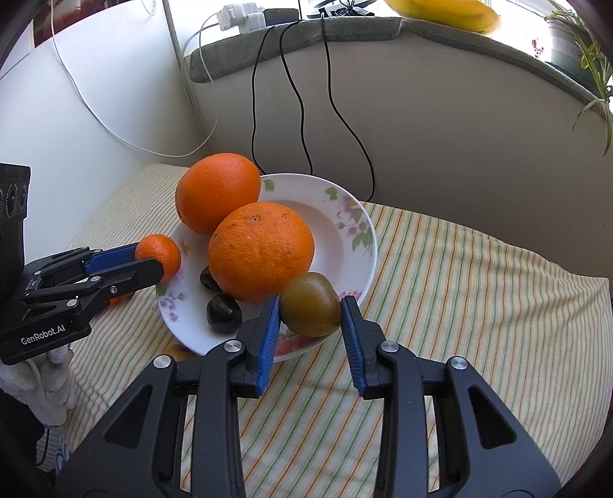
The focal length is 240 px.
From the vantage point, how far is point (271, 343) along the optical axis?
0.293 feet

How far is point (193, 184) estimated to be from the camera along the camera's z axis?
6.31 inches

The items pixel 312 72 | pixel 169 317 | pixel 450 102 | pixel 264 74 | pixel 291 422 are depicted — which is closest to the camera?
pixel 291 422

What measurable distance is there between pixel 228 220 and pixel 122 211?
0.30m

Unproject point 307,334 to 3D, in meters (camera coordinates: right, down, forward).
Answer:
(0.000, 0.047, 0.113)

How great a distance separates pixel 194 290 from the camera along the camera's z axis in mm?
173

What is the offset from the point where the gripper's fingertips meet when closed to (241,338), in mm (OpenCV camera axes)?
(-28, 2, -44)

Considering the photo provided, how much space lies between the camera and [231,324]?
137mm

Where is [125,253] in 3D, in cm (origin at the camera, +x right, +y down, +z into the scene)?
(-14.3, 0.9, 14.4)

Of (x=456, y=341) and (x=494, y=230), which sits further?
(x=494, y=230)

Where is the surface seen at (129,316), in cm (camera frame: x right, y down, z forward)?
(-17.9, 7.5, 17.7)

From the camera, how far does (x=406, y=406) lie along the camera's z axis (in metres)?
0.05

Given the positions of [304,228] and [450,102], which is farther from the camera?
[450,102]

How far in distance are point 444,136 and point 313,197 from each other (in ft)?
0.73

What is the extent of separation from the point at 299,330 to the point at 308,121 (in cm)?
33.2

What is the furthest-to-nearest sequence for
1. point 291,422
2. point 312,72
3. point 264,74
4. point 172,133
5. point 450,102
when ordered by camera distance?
1. point 172,133
2. point 264,74
3. point 312,72
4. point 450,102
5. point 291,422

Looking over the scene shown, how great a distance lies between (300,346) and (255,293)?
0.134 feet

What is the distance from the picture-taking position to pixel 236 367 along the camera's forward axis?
2.76 inches

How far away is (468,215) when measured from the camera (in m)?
0.33

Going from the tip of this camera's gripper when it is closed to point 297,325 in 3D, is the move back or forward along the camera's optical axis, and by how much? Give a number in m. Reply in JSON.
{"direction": "back", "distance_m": 0.018}

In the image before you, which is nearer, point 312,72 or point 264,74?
point 312,72

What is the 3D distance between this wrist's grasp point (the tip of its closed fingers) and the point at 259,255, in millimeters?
40

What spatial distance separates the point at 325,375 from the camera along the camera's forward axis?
13.6 cm

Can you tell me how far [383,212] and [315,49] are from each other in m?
0.25

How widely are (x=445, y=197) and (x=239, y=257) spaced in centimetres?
34.7

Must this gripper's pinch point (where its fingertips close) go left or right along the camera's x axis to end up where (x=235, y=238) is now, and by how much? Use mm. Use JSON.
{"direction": "left", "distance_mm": 44}

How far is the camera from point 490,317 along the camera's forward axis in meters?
0.13
